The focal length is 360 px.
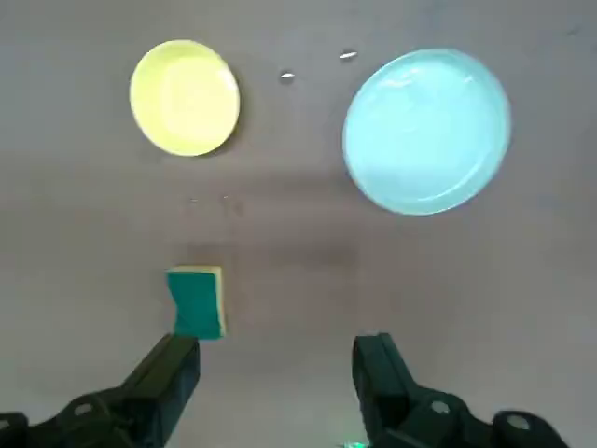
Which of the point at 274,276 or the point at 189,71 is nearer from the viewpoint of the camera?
the point at 189,71

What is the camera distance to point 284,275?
497mm

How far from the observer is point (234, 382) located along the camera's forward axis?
55.9 centimetres

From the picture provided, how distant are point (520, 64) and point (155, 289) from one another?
54.2cm

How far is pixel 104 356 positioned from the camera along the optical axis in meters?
0.559

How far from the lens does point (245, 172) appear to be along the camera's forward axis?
1.494 feet

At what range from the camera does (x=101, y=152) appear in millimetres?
459

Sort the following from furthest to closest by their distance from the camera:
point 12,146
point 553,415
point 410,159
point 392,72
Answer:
point 553,415 > point 12,146 > point 410,159 > point 392,72

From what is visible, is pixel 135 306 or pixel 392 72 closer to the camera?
pixel 392 72

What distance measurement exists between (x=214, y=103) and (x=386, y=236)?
27.0 cm

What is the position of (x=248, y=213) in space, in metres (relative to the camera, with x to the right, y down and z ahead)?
(-0.069, -0.019, 0.472)

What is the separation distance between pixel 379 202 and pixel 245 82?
213mm

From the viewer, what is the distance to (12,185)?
0.479 m

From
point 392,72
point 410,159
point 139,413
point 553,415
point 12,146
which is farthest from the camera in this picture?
point 553,415

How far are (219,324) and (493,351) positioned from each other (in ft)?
1.286

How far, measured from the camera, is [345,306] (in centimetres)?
50.6

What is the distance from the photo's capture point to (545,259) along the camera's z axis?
1.532 feet

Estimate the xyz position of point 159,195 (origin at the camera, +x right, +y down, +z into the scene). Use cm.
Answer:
(-18.5, -4.2, 47.2)

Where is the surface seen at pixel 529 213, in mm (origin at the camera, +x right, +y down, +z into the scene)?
(286, -18, 449)

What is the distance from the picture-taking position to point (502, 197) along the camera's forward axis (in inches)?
17.52

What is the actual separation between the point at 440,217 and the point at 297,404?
36.0 cm

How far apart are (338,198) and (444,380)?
1.058 ft

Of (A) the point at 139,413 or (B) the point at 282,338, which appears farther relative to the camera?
(B) the point at 282,338
